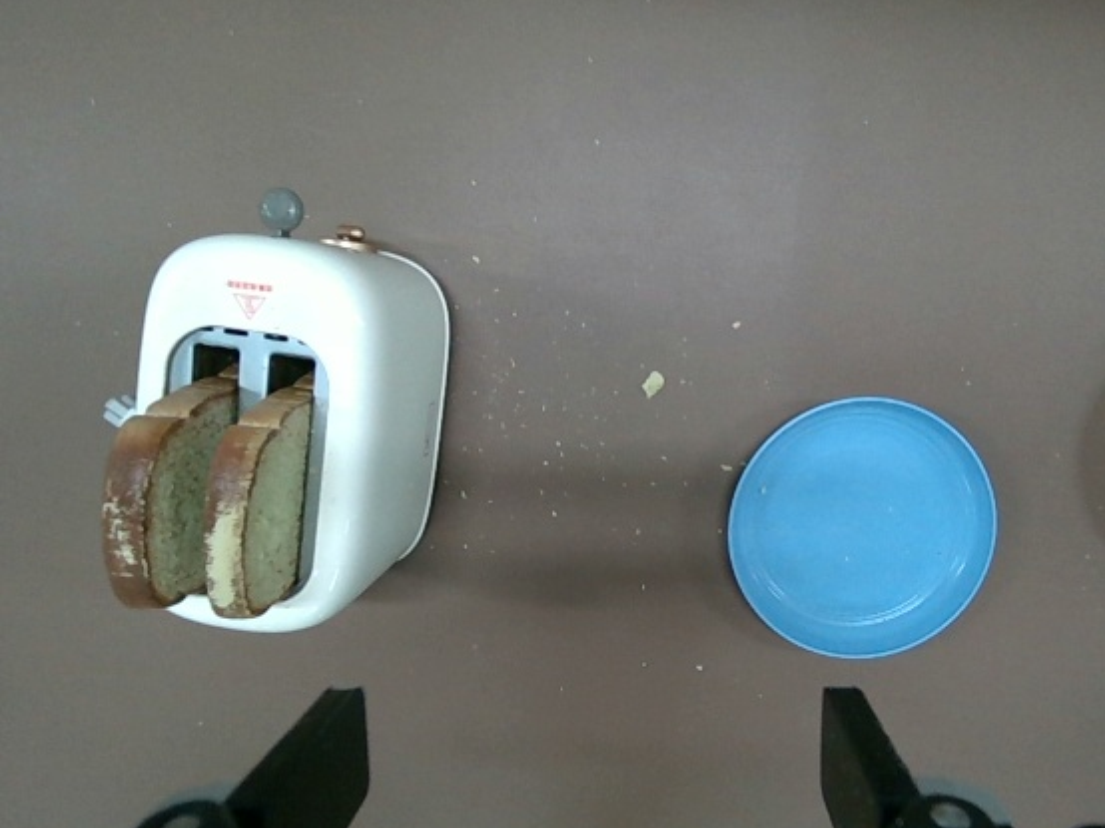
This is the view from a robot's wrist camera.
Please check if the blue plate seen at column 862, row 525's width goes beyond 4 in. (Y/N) Y
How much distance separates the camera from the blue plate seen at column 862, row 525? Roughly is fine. about 23 in
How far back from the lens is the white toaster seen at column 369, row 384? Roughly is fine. about 17 in
